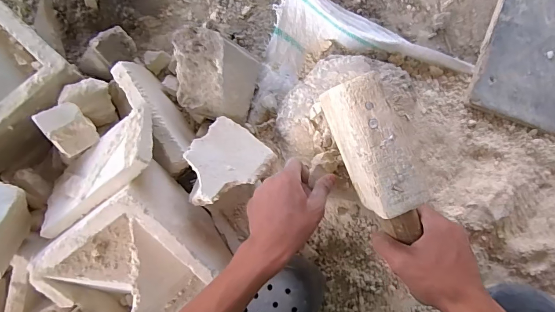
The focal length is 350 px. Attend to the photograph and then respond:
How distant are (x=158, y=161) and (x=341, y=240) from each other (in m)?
0.284

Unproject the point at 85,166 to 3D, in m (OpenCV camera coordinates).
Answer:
(-0.256, 0.014, 0.468)

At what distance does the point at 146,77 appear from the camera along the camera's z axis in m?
0.528

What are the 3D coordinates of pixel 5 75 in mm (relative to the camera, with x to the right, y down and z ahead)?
(-364, -108, 469)

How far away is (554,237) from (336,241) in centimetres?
26.4

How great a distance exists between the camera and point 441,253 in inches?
13.28

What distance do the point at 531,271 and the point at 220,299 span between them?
380 millimetres

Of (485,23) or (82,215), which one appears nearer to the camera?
(82,215)

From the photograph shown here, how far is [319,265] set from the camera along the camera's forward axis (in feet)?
1.663

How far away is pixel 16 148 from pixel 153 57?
234 mm

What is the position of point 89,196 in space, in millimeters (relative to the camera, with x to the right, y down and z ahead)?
(-231, 49, 428)

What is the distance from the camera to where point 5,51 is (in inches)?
18.66

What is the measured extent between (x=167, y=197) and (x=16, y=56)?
11.27 inches

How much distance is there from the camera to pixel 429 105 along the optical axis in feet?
1.575

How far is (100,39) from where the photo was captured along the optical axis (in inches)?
19.57

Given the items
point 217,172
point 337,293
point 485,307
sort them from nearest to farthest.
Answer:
point 485,307 < point 217,172 < point 337,293

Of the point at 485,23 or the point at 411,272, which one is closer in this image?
the point at 411,272

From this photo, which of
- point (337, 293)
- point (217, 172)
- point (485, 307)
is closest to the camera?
point (485, 307)

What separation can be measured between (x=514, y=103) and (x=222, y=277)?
426mm

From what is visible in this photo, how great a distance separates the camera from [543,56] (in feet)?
1.523

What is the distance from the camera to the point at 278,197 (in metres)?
0.389

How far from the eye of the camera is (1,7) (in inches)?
18.39
